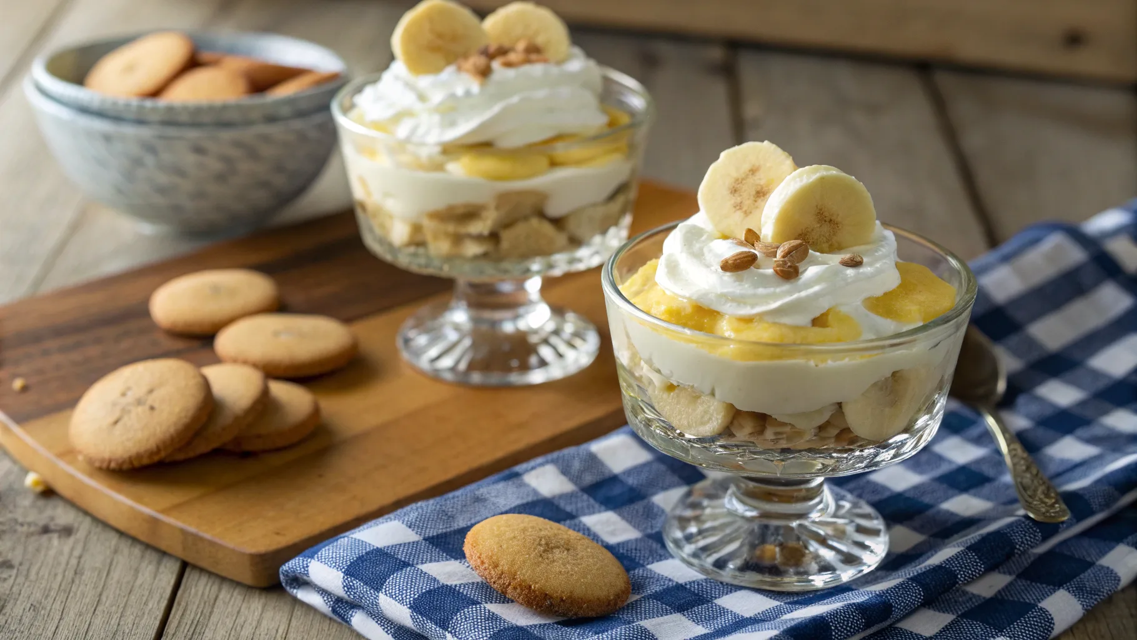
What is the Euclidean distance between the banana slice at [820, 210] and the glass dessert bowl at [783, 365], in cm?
Approx. 5.0 centimetres.
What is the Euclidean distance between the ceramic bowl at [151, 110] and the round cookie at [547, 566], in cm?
Approx. 30.4 centimetres.
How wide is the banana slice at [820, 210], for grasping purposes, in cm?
Approx. 3.1 centimetres.
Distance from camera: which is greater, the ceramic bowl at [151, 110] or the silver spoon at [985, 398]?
The ceramic bowl.
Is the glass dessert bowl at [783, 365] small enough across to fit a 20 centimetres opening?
Yes.
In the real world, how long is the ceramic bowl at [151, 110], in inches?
Approx. 5.0 inches.
